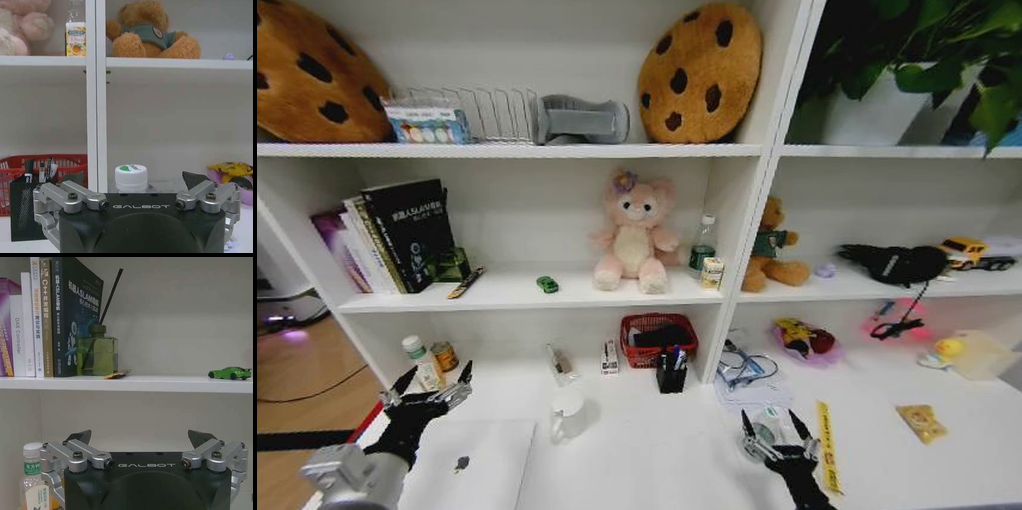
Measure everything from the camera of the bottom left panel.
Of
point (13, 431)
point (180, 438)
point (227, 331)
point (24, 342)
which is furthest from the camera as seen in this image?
point (180, 438)

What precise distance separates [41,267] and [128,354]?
0.292 meters

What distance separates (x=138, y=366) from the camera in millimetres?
595

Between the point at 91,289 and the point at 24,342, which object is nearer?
the point at 24,342

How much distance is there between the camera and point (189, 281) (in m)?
0.555

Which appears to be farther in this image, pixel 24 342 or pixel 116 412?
pixel 116 412

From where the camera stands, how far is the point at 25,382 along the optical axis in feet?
1.260

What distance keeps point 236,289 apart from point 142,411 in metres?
0.419

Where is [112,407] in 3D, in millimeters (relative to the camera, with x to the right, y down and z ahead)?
(-41, 70, 617)

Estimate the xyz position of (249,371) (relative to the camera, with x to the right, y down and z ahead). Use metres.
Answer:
(0.232, -0.023, 0.385)

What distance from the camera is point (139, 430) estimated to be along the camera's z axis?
0.616m

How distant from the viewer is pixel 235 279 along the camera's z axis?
542mm

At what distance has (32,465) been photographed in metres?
0.418

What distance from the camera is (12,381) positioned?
386 millimetres

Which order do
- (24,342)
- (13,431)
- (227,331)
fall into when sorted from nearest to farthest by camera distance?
(24,342)
(13,431)
(227,331)

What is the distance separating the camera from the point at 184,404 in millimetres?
594

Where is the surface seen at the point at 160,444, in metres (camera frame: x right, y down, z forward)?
(0.100, 0.182, 0.614)

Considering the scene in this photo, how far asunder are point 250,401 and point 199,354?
0.643ft

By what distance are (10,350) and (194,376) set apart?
0.420 m

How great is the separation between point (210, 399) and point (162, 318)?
26.5 cm

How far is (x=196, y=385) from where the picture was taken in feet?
1.147

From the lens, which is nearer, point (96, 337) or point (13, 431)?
point (96, 337)

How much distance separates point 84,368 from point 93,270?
293mm
